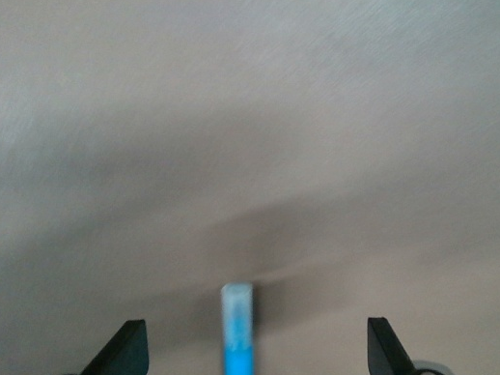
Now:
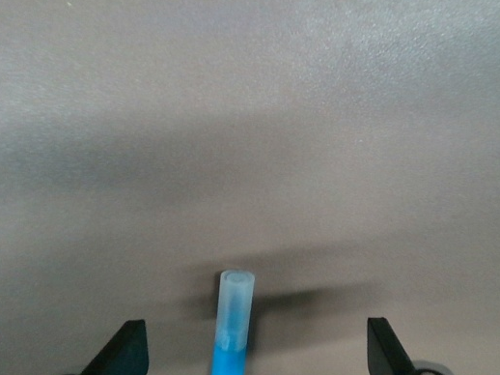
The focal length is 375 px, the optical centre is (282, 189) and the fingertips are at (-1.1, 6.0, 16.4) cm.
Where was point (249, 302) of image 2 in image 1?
[249, 308]
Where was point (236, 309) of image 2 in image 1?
[240, 317]
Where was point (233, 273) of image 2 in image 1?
[233, 284]
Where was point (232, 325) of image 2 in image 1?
[238, 330]
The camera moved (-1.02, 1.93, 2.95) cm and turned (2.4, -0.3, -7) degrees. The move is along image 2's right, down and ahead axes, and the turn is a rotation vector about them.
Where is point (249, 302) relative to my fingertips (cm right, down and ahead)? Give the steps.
In image 1: (249, 308)
Lens distortion: small
Without the rotation = (249, 308) rotated by (-2.4, 0.3, 7) degrees = (235, 321)
Parallax in y = 321 - 302 = 19 px
Pixels from centre = 321 - 189 = 132 px
Depth = (focal length * move down - pixels from centre * move ahead) / parallax = (375 * 1.93 - 132 * 2.95) / 19 = (723.75 - 389.4) / 19 = 334.35 / 19 = 17.6 cm
Right of the camera = (x - centre x) * depth / focal length = (249 - 282) * 17.6 / 375 = -1.5 cm
Down from the camera = (y - centre y) * depth / focal length = (302 - 189) * 17.6 / 375 = 5.3 cm
From the fingertips = (right, down, depth) - fingertips = (-1.5, 5.3, 17.6) - (-1.1, 6.0, 16.4) = (-0.4, -0.7, 1.2) cm
Would the fingertips close on that exact spot? maybe
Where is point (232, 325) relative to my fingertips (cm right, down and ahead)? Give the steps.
In image 1: (238, 330)
Lens distortion: small, but there's too little parallax to triangulate reliably
Depth by eye ~ 17.0 cm
Right of the camera = (x - centre x) * depth / focal length = (232 - 282) * 17.0 / 375 = -2.3 cm
Down from the camera = (y - centre y) * depth / focal length = (325 - 189) * 17.0 / 375 = 6.2 cm
From the fingertips = (right, down, depth) - fingertips = (-2.3, 6.2, 17.0) - (-1.1, 6.0, 16.4) = (-1.2, 0.2, 0.6) cm
Would the fingertips close on that exact spot? maybe
